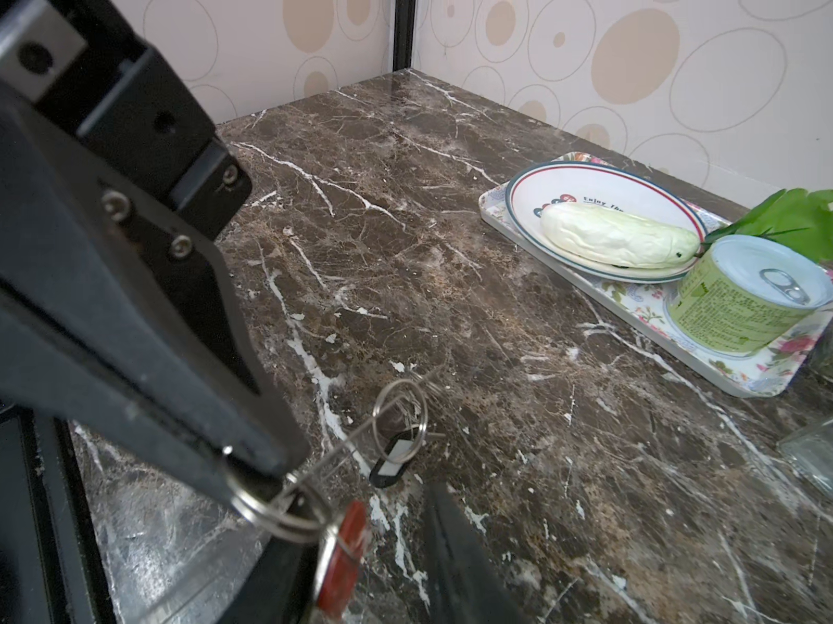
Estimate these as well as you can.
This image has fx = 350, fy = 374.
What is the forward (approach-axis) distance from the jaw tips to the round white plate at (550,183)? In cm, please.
38.3
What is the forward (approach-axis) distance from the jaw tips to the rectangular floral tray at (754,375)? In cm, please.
16.3
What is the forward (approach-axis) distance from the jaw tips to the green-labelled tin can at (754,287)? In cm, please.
17.3
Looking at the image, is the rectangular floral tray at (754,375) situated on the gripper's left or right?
right
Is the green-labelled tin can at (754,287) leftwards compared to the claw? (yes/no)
no
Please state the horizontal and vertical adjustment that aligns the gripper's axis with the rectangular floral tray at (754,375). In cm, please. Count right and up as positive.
31.2, -8.5
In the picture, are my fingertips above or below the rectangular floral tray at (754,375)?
below
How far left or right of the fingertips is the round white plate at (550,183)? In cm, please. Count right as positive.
22.4
